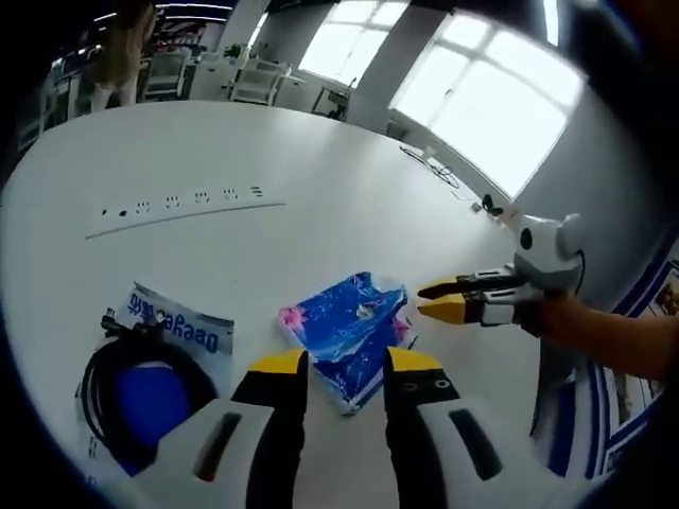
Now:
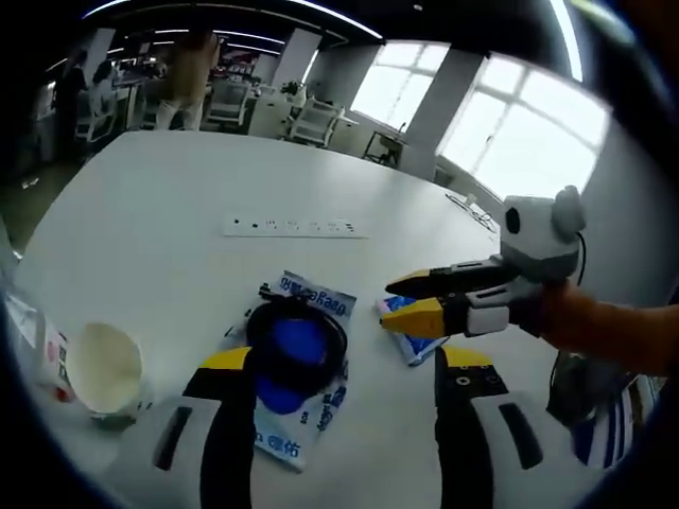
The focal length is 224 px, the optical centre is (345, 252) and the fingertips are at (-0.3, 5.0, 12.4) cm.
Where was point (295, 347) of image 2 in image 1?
[146, 412]
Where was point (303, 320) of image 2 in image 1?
[160, 365]
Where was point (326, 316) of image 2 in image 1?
[185, 357]
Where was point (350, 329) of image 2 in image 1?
[230, 368]
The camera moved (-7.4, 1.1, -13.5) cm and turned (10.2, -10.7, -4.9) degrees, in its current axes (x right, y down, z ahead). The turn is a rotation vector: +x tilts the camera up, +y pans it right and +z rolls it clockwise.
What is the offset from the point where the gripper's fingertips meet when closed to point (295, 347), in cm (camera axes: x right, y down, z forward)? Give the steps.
Same point in image 1: (146, 412)
Lens distortion: too large to triangulate
Estimated depth ~ 21.2 cm
Right of the camera ~ -5.2 cm
Down from the camera ~ 9.8 cm
Offset = (right, down, depth) - fingertips = (-5.2, 9.8, 21.2) - (-0.3, 5.0, 12.4) = (-4.9, 4.8, 8.8) cm
Between the fingers? no
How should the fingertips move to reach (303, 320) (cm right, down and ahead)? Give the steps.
Same point in image 1: (160, 365)
Lens distortion: too large to triangulate
Estimated depth ~ 24.3 cm
Right of the camera ~ -4.7 cm
Down from the camera ~ 7.8 cm
Offset = (right, down, depth) - fingertips = (-4.7, 7.8, 24.3) - (-0.3, 5.0, 12.4) = (-4.4, 2.8, 11.9) cm
Between the fingers? no
